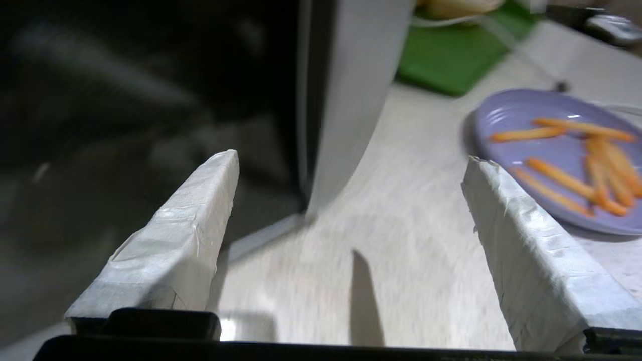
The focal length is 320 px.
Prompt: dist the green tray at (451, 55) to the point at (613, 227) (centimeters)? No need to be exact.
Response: 28

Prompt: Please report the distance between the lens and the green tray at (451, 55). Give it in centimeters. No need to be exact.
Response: 43

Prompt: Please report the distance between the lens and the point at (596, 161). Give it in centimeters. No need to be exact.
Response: 32

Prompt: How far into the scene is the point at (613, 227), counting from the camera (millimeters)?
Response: 252

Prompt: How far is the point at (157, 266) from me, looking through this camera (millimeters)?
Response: 74

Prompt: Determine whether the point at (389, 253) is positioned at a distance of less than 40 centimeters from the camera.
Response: yes

